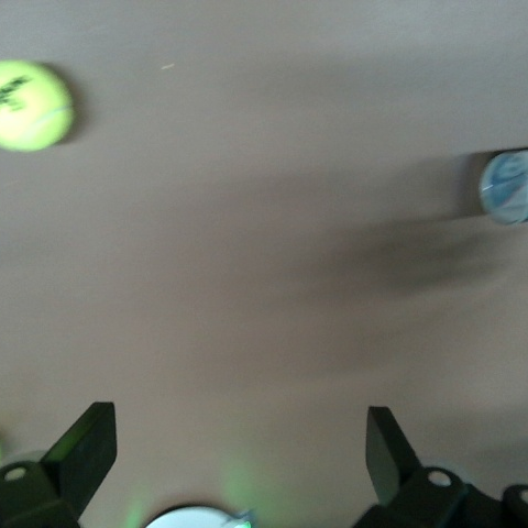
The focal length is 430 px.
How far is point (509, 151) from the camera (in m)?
0.474
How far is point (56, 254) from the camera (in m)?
0.439
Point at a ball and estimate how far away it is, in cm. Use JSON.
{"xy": [17, 101], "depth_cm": 32.2}
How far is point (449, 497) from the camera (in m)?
0.098
